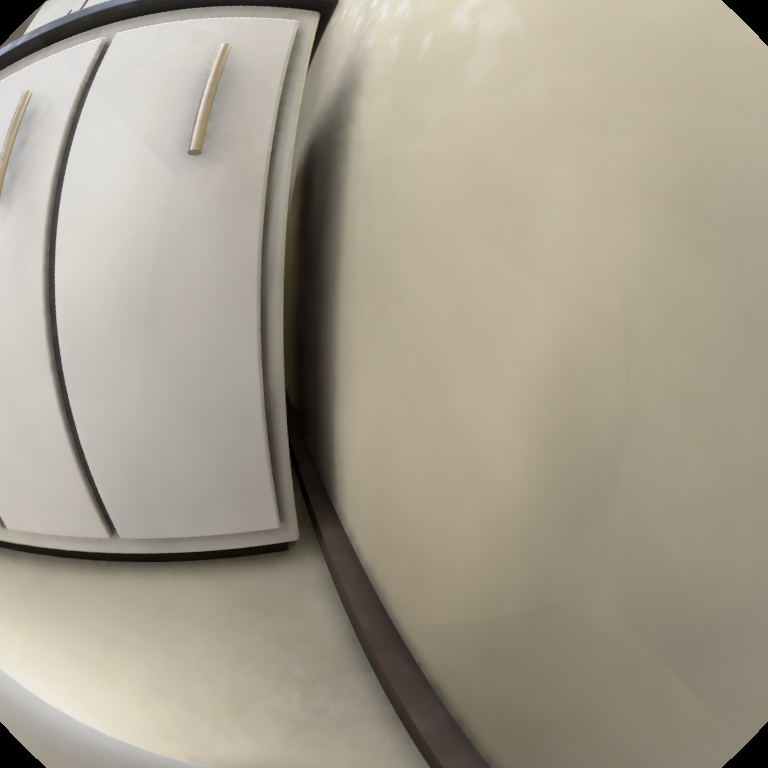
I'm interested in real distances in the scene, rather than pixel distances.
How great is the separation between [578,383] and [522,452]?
0.047 m

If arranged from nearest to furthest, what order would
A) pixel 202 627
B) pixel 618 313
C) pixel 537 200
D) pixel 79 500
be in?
pixel 618 313 → pixel 537 200 → pixel 79 500 → pixel 202 627

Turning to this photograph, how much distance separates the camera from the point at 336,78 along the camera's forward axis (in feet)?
1.303

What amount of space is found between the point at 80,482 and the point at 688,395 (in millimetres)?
570

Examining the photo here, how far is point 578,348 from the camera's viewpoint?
10.7 cm

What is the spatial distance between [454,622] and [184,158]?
1.712 feet

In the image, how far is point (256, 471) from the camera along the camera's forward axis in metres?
0.371

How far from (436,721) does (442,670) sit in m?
0.079

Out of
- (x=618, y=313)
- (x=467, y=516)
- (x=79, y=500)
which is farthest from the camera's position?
(x=79, y=500)

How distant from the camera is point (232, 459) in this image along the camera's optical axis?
13.91 inches

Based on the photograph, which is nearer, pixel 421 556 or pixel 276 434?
pixel 421 556

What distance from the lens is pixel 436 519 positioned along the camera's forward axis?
21.6 centimetres

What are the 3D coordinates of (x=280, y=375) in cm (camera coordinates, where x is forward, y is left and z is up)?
(36.5, 12.8, 1.0)

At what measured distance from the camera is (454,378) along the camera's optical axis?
0.188 metres

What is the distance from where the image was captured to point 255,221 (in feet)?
0.933

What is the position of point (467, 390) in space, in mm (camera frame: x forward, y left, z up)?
(177, -49, -4)

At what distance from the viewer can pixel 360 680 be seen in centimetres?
27.7

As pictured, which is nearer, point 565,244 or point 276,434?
point 565,244

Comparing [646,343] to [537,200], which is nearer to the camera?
[646,343]

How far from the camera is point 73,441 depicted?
10.04 inches

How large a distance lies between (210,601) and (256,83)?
0.741 m

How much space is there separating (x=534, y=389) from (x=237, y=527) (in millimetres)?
432

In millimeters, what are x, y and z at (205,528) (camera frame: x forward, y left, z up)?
(361, 259, -210)
